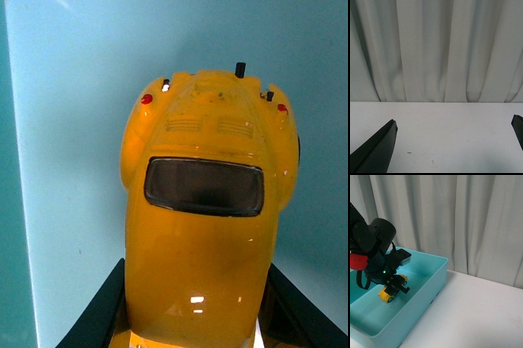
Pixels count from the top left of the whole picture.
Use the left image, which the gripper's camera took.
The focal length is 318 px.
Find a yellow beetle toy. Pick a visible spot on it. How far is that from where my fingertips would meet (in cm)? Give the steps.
Where the fingertips would meet: at (186, 261), depth ≈ 10.2 cm
Yellow beetle toy: at (200, 238), depth ≈ 7.1 cm
Forward = object depth - fingertip depth = 7.1 - 10.2 = -3.1 cm
Right of the fingertips ≈ 0.0 cm
Down from the fingertips ≈ -1.2 cm
Straight-line distance = √(forward² + right² + down²) = √((-3.1)² + 0.0² + (-1.2)²) = 3.3 cm
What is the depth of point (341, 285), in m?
0.117
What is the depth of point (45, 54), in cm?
13.7
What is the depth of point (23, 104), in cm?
14.2
